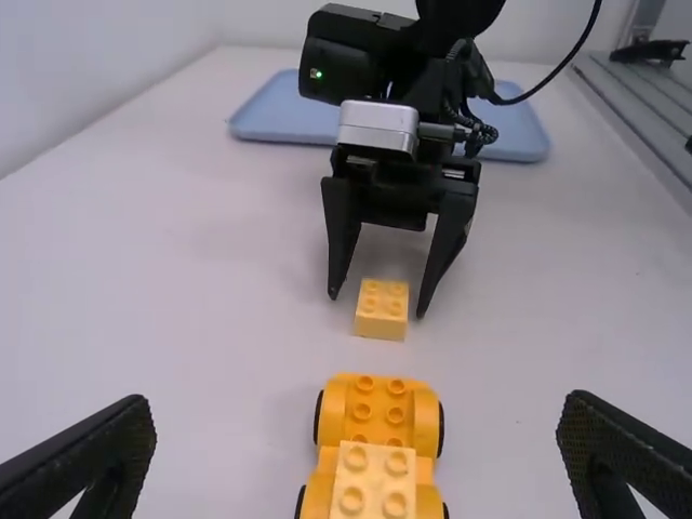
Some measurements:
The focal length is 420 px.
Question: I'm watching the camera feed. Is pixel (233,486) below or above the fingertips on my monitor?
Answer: Below

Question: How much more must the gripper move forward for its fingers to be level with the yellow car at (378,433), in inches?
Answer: 3 inches

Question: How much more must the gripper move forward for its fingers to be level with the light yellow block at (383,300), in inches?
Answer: 6 inches

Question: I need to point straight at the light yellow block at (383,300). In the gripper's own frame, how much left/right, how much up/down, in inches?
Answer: Right by 1 inch / down by 3 inches

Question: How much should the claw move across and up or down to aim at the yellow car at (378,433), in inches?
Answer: Right by 0 inches / down by 3 inches

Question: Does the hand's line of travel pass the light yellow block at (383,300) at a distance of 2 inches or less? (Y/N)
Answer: N

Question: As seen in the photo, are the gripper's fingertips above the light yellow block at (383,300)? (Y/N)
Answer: N

